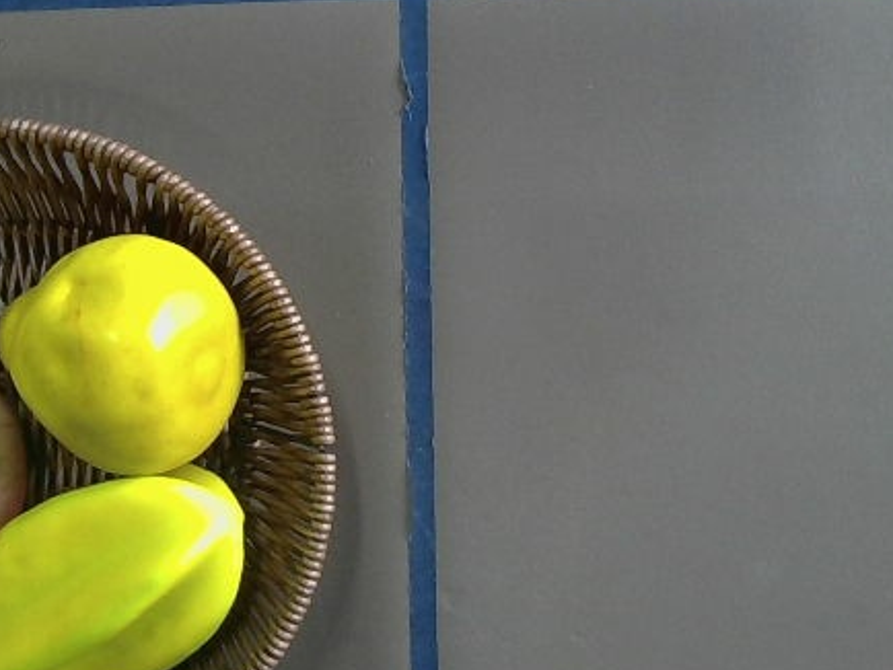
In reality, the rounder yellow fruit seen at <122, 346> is 6.7 cm wide.
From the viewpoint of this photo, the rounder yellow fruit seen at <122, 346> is 27.5 cm away.
